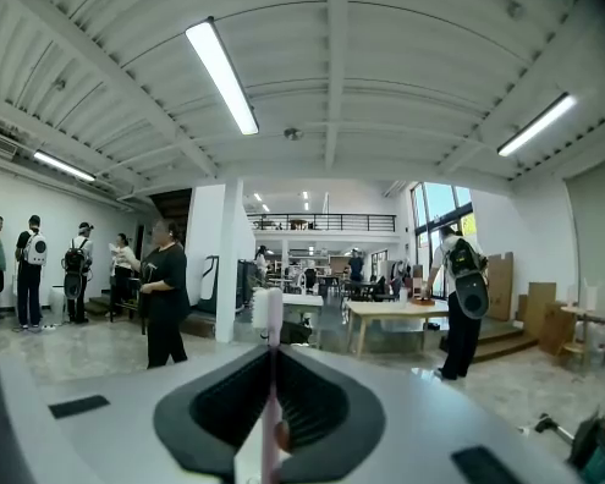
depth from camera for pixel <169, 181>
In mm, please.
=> 2140
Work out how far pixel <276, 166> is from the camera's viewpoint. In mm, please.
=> 2116
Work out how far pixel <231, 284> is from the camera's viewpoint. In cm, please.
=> 201.5
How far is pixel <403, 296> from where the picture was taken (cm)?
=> 163.1
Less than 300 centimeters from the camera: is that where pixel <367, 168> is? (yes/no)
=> Yes
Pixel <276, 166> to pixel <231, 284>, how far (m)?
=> 1.497
